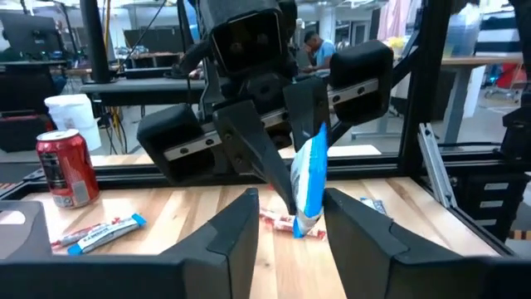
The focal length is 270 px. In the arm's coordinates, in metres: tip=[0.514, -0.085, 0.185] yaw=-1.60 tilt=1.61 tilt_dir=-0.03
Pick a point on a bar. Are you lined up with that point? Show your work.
Bar: at (309, 180)
Where the gripper would land if it went straight down: below the picture
Gap right in the picture ≈ 0.009 m
Gap up in the picture ≈ 0.017 m
Picture right, in the arm's axes = (cos(yaw), sin(yaw)) = (cos(-1.60), sin(-1.60)) = (-0.029, -1.000)
Picture up, in the arm's axes = (-sin(yaw), cos(yaw)) = (1.000, -0.029)
Move = gap right * picture right + gap up * picture up = 0.009 * (-0.029, -1.000) + 0.017 * (1.000, -0.029) = (0.017, -0.009) m
New position = tip + move = (0.514, -0.085) + (0.017, -0.009) = (0.531, -0.094) m
Distance to move = sqrt(0.017^2 + (-0.009)^2) = 0.019 m
Lined up (within 0.02 m)? 0.019 < 0.02, so yes
